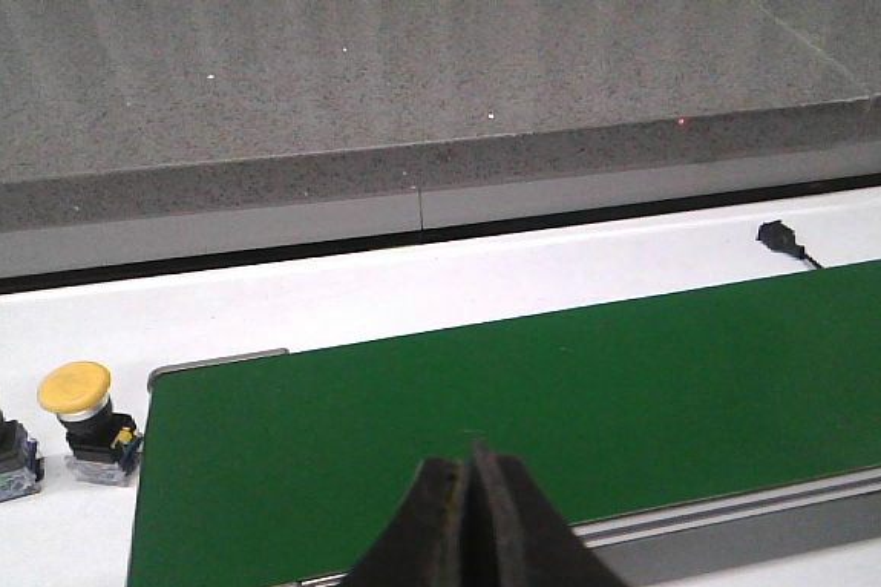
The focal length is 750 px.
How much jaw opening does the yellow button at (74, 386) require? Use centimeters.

About 3.7 centimetres

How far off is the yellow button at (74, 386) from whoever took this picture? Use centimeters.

About 41.8 centimetres

